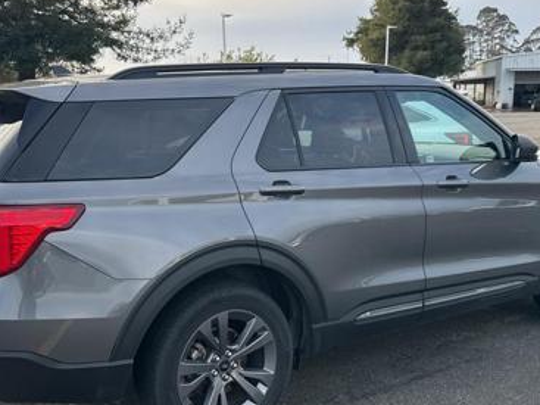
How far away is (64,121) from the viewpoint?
268 cm

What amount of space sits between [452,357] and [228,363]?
5.80 ft

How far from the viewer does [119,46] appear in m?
22.6

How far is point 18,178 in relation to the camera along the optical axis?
254cm

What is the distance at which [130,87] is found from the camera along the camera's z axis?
2.87 m

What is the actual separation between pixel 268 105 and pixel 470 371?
2.04 m

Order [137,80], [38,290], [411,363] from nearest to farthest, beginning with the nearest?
[38,290] → [137,80] → [411,363]

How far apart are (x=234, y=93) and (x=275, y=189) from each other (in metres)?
0.50

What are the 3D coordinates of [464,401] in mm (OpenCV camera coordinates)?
(1052, 1080, 3499)

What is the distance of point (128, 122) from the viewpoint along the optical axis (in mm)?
2802

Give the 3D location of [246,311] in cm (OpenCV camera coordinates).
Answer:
(-11, 51, 299)

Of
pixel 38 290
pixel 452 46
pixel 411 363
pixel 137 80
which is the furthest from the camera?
pixel 452 46

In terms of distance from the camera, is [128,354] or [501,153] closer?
[128,354]

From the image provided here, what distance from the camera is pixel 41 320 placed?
2486mm

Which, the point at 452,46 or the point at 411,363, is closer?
the point at 411,363

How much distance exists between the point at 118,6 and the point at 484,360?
68.9 ft

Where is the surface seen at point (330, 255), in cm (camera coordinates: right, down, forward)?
(30, 27, 322)

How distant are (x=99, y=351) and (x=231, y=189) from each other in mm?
915

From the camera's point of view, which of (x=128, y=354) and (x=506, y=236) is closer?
(x=128, y=354)

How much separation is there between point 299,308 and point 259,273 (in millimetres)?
309

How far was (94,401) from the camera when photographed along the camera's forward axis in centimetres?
268

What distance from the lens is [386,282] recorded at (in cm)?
348

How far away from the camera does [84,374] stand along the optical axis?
2597 millimetres
